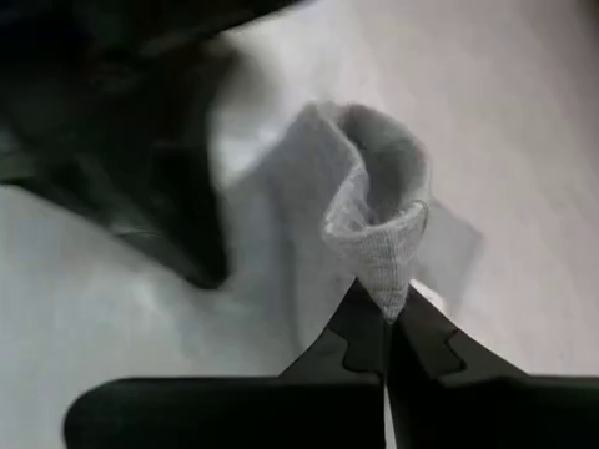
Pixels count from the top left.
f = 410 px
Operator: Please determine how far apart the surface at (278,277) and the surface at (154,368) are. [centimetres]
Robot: 5.9 cm
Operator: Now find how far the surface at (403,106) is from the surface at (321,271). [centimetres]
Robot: 10.7 cm
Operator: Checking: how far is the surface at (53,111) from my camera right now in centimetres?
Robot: 10.1 cm
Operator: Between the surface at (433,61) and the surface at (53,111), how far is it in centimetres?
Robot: 20.1 cm
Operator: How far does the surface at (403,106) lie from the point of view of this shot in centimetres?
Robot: 21.7 cm
